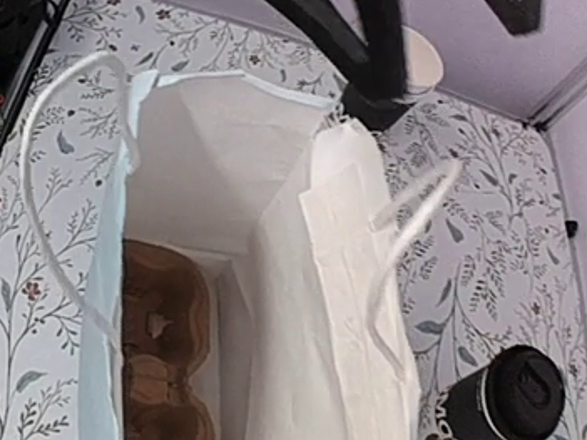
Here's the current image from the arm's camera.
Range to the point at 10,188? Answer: 47.2 cm
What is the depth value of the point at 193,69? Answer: 61.7 cm
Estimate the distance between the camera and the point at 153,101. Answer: 27.0 cm
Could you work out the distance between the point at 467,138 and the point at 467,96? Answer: 13.2 cm
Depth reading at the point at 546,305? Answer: 66.0 cm
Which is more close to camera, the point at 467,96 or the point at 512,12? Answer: the point at 512,12
